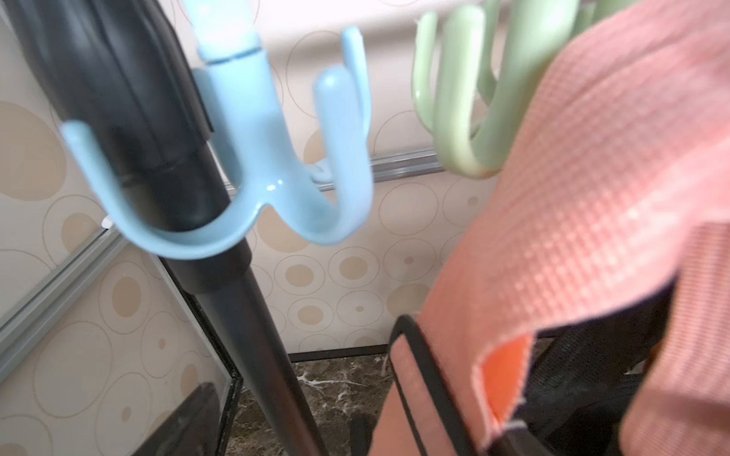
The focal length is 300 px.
point [287, 135] z distance from camera (cm) = 8.3
depth of point [250, 282] (cm) = 10.6
camera range to point [311, 340] (cm) = 71.5
point [71, 376] depth (cm) = 33.2
point [52, 410] depth estimate (cm) = 30.7
